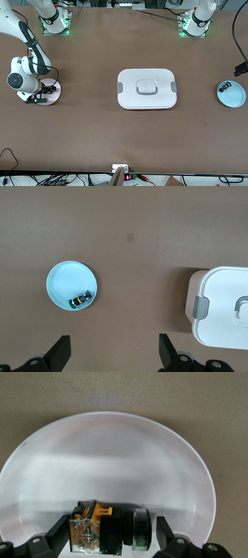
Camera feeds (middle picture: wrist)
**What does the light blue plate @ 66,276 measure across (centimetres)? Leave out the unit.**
18.5

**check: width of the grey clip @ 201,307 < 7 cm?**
Yep

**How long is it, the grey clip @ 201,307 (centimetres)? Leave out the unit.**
6.7

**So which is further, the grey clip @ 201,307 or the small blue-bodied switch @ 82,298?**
small blue-bodied switch

